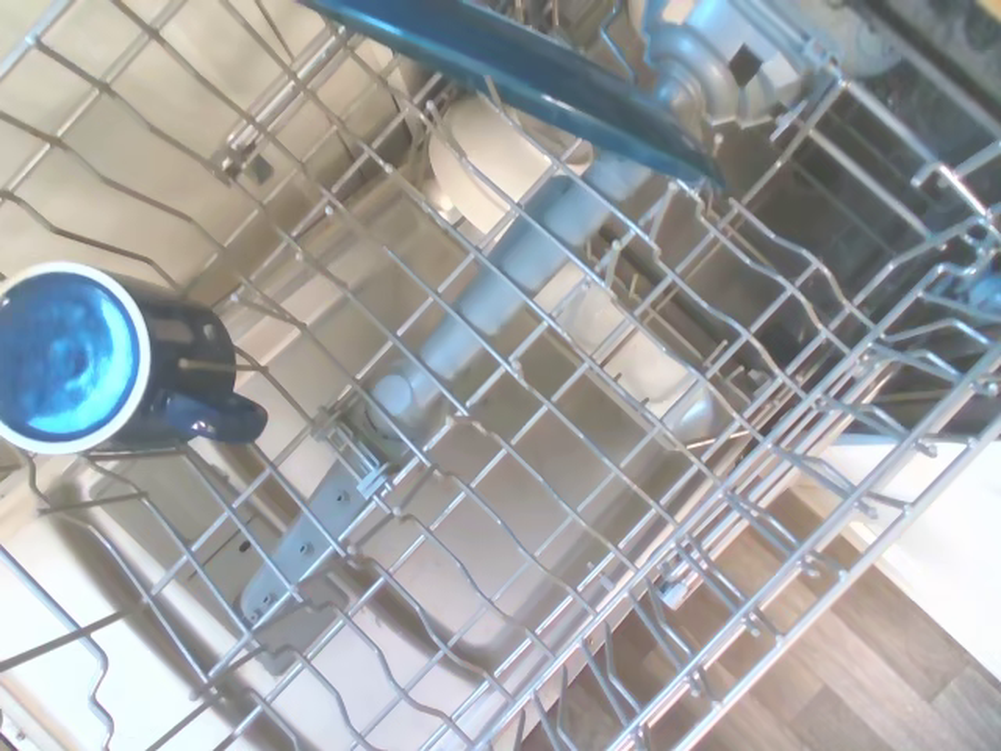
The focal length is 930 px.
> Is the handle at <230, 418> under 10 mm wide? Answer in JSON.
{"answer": false}
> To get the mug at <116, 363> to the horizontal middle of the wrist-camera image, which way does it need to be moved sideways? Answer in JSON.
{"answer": "right"}
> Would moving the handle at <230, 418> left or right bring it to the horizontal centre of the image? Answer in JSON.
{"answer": "right"}
